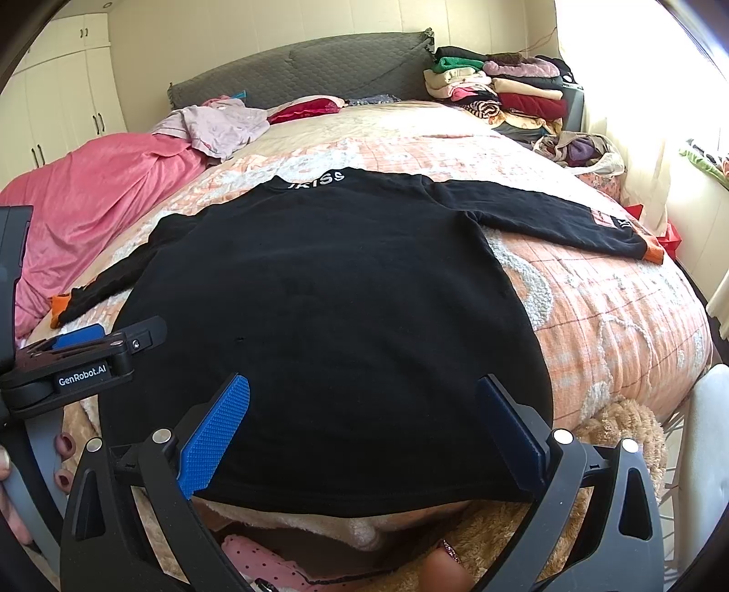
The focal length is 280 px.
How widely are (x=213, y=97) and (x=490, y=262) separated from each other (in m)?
2.405

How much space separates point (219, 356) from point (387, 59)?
2215 millimetres

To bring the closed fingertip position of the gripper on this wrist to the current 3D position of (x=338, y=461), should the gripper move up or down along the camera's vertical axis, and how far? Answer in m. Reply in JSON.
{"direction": "down", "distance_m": 0.067}

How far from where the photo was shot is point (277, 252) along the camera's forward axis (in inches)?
11.25

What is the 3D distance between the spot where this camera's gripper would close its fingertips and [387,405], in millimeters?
59

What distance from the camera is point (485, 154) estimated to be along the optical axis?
0.534 metres

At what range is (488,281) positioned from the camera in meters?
0.229

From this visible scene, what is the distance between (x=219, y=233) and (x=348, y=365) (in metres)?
0.271

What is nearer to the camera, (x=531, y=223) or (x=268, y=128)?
(x=531, y=223)

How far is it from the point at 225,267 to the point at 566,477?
31.7 cm

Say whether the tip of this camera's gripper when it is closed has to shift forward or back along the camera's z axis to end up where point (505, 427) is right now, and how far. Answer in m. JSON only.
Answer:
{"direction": "back", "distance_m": 0.051}

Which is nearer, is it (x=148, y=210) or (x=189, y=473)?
(x=189, y=473)

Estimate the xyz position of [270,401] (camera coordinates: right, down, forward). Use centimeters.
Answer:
(-6.5, 7.2, 18.1)

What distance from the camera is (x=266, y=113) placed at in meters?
1.371

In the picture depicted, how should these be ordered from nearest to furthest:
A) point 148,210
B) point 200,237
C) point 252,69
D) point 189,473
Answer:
point 189,473 < point 200,237 < point 148,210 < point 252,69

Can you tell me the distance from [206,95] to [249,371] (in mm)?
2425

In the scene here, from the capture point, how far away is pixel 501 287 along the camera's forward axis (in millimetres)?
223

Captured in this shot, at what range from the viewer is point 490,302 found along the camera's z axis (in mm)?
216

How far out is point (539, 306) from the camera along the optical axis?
0.696 feet

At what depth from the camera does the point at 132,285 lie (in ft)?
0.975

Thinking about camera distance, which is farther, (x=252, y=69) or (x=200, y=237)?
(x=252, y=69)

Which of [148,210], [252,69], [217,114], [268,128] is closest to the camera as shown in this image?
[148,210]

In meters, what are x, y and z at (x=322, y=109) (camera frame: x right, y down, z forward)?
(-0.226, -1.080, 1.323)

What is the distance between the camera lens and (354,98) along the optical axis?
165.3 centimetres

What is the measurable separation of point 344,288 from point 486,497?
20.4 centimetres

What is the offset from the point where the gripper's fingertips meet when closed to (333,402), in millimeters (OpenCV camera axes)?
(-21, 33, 50)

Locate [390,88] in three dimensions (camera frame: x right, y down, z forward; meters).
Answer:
(0.202, -1.532, 1.607)
